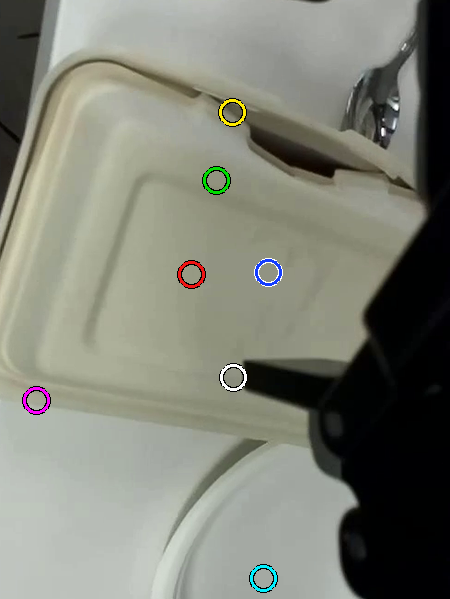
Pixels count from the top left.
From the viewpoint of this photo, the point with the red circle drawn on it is 280 mm away.
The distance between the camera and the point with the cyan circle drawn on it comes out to 456 mm.
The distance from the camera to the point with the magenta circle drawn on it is 293 mm.
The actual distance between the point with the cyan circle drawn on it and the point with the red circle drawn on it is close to 269 mm.
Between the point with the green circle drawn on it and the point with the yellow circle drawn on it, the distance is 47 mm.
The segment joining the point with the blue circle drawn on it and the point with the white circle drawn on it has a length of 50 mm.
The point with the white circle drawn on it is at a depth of 304 mm.
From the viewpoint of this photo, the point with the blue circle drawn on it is 294 mm away.
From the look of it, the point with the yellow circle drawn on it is 301 mm from the camera.
